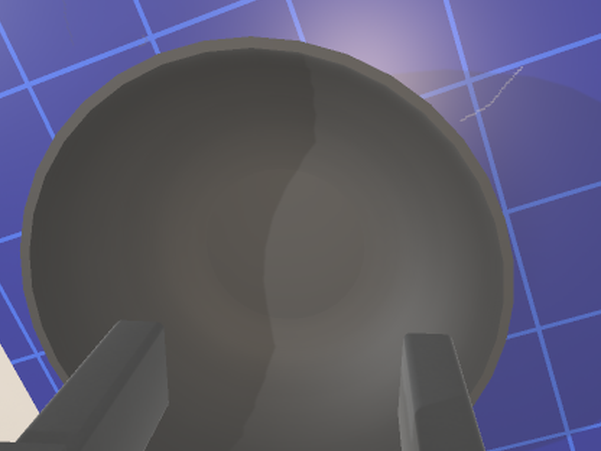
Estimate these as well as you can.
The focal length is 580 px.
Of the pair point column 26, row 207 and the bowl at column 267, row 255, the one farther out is the bowl at column 267, row 255.
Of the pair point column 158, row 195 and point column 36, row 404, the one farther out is point column 36, row 404.
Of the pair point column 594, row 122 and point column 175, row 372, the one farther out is point column 175, row 372.
